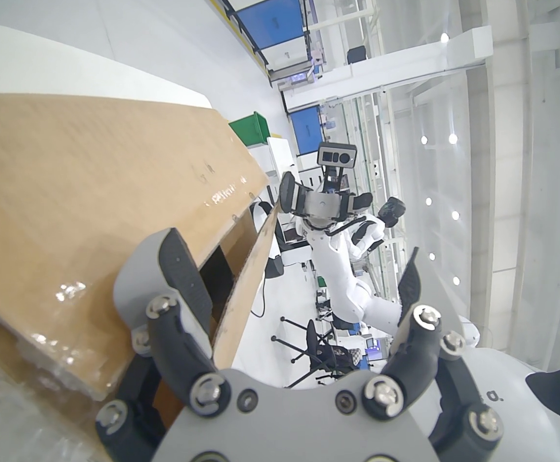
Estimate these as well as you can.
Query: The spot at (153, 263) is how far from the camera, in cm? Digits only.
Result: 9.0
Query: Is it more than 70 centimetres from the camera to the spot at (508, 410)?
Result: no
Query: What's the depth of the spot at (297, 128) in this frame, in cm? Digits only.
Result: 610.2
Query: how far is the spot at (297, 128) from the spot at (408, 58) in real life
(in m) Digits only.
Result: 2.800
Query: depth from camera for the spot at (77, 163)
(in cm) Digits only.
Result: 12.0
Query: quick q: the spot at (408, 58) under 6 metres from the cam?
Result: yes
